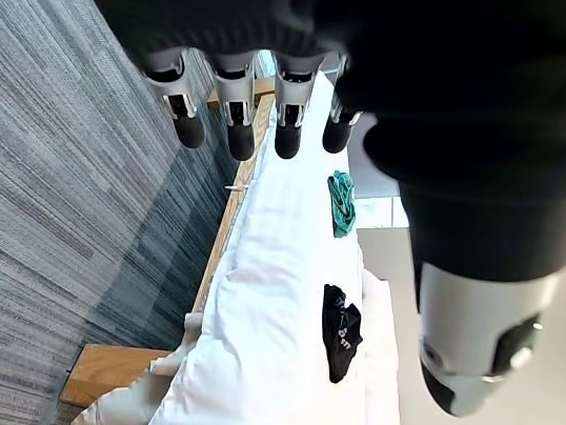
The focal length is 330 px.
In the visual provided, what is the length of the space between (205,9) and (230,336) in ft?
2.17

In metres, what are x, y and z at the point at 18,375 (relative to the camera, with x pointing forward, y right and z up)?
(0.647, -0.523, -0.322)

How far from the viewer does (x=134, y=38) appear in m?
0.08

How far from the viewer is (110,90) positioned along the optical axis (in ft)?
2.88

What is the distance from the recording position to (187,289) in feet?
3.66

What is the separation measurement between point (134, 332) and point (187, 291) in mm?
236

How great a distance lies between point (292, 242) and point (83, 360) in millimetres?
550

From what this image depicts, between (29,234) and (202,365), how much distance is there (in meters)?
0.44

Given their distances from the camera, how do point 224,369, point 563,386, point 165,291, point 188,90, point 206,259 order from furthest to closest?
point 563,386
point 206,259
point 165,291
point 224,369
point 188,90

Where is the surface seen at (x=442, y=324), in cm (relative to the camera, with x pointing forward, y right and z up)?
(8.5, 4.2, -3.0)

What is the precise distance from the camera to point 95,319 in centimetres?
80.4

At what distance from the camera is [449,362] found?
9.2 cm

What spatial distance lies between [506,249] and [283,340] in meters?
0.65

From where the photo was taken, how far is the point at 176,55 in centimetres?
9.9

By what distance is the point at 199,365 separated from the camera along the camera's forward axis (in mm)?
622

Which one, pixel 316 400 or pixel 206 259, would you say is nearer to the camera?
pixel 316 400

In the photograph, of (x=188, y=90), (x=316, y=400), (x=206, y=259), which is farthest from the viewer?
(x=206, y=259)

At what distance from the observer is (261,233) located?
820mm

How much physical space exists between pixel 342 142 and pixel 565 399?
1.99 m

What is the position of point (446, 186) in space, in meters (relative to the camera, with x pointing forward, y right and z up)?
(0.063, 0.031, 0.005)

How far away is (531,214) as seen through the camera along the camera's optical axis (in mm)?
59

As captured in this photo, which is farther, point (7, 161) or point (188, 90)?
point (7, 161)

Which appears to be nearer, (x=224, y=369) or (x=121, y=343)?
(x=224, y=369)
